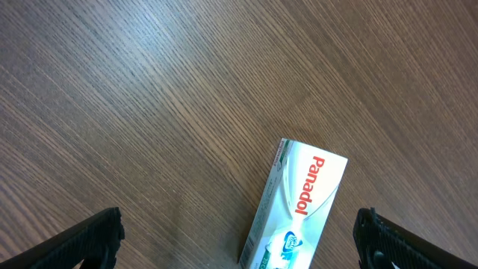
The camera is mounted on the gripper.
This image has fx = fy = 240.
The white Panadol box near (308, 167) is positioned to the gripper's right.
Counting only the direction the gripper points, the white Panadol box is ahead of the jaw tips by three inches.
